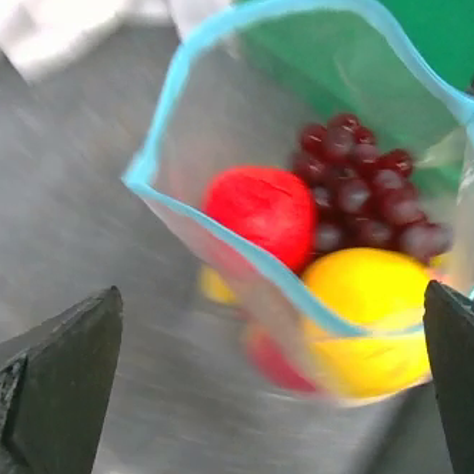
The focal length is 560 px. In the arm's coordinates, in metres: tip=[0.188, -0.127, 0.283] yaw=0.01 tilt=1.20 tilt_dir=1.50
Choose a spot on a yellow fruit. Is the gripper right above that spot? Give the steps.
Yellow fruit: at (373, 286)
Going straight down, the gripper lands at: (204, 372)
Error right in the picture ≈ 0.072 m
Error up in the picture ≈ 0.031 m
Picture right, in the arm's axes = (cos(yaw), sin(yaw)) = (cos(0.01), sin(0.01)) = (1.000, 0.010)
Picture up, in the arm's axes = (-sin(yaw), cos(yaw)) = (-0.010, 1.000)
Move = error right · picture right + error up · picture up = 0.072 · (1.000, 0.010) + 0.031 · (-0.010, 1.000) = (0.072, 0.032) m
Goal = tip + move = (0.188, -0.127) + (0.072, 0.032) = (0.260, -0.095) m
Distance to move = √(0.072² + 0.032²) = 0.079 m
Lined up (within 0.02 m)? 0.079 ≥ 0.02, so no
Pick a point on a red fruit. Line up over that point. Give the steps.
Red fruit: at (399, 160)
Going straight down, the gripper lands at: (204, 372)
Error right in the picture ≈ 0.097 m
Error up in the picture ≈ 0.107 m
Picture right, in the arm's axes = (cos(yaw), sin(yaw)) = (cos(0.01), sin(0.01)) = (1.000, 0.010)
Picture up, in the arm's axes = (-sin(yaw), cos(yaw)) = (-0.010, 1.000)
Move = error right · picture right + error up · picture up = 0.097 · (1.000, 0.010) + 0.107 · (-0.010, 1.000) = (0.096, 0.108) m
Goal = tip + move = (0.188, -0.127) + (0.096, 0.108) = (0.284, -0.019) m
Distance to move = √(0.096² + 0.108²) = 0.144 m
Lined up before the move (within 0.02 m)? 0.144 ≥ 0.02, so no
